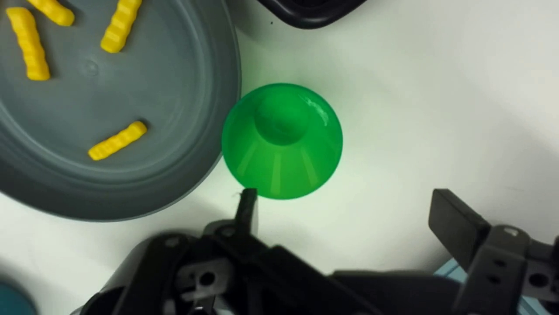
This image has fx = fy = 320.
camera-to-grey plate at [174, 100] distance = 270 mm
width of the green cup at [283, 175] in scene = 82 mm
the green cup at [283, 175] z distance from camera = 231 mm
